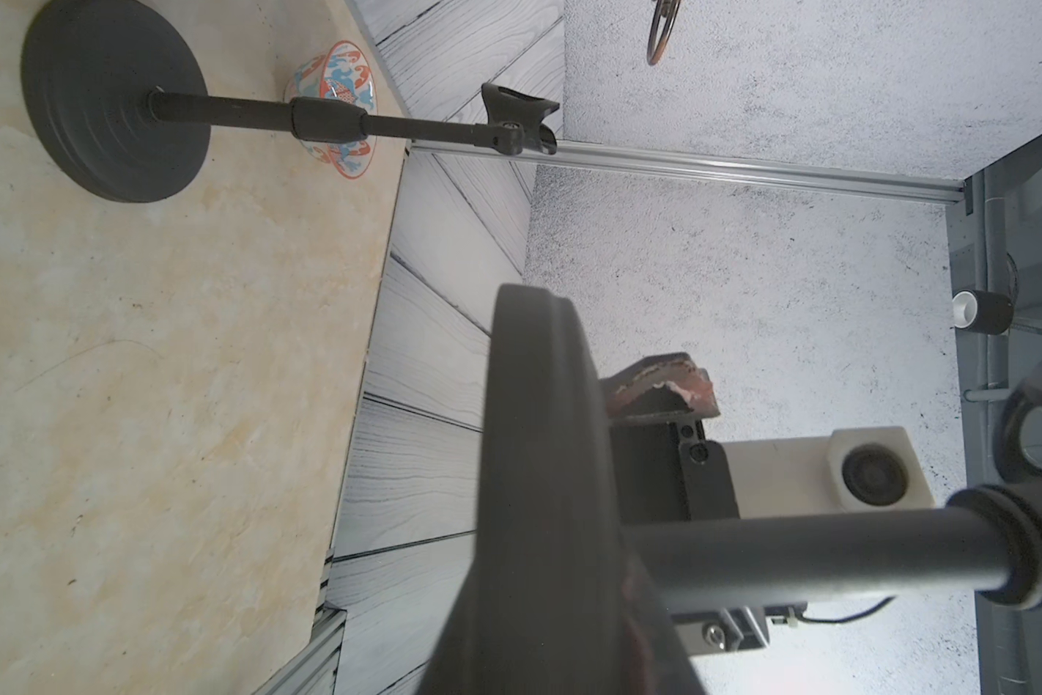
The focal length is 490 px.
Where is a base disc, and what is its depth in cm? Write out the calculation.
Position in the image: (103, 48)
Endpoints: (32, 121), (199, 69)
Apparent span = sqrt((199 - 32)^2 + (121 - 69)^2) = 175 px
Real span ≈ 10.2 cm
Depth = focal length * real span / apparent span = 490 * 10.2 / 175 = 28.6 cm
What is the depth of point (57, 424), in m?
0.29
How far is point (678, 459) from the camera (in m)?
0.20
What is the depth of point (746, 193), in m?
0.87
